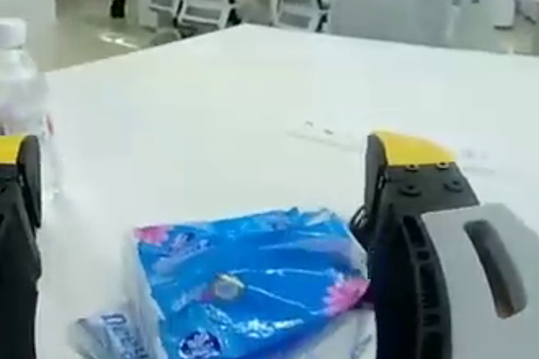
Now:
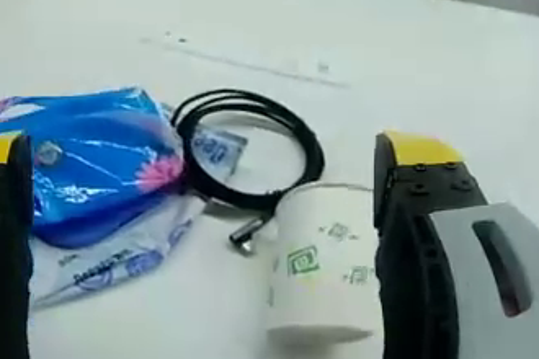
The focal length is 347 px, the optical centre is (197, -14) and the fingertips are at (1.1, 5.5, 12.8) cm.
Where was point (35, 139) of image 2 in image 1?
[212, 275]
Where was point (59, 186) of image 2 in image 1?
[239, 322]
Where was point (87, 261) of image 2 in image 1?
out of view
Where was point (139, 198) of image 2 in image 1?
[323, 322]
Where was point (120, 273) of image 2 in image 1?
out of view
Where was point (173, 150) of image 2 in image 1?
[359, 270]
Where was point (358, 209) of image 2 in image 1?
out of view
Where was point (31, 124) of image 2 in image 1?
[210, 261]
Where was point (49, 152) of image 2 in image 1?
[228, 287]
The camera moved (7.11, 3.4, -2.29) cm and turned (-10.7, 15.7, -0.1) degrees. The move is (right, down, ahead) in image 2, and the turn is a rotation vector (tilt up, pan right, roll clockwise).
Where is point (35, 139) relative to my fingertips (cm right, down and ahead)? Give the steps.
Match in image 1: (212, 275)
Lens distortion: too large to triangulate
Estimated depth ≈ 19.1 cm
Right of the camera ≈ -10.5 cm
Down from the camera ≈ 10.0 cm
From the fingertips = (right, down, depth) - fingertips = (-10.5, 10.0, 19.1) - (1.1, 5.5, 12.8) = (-11.6, 4.5, 6.3) cm
Between the fingers? no
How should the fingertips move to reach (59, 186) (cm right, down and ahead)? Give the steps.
Match in image 1: (239, 322)
Lens distortion: too large to triangulate
Estimated depth ≈ 17.7 cm
Right of the camera ≈ -8.6 cm
Down from the camera ≈ 12.5 cm
From the fingertips = (right, down, depth) - fingertips = (-8.6, 12.5, 17.7) - (1.1, 5.5, 12.8) = (-9.7, 7.0, 4.9) cm
Between the fingers? no
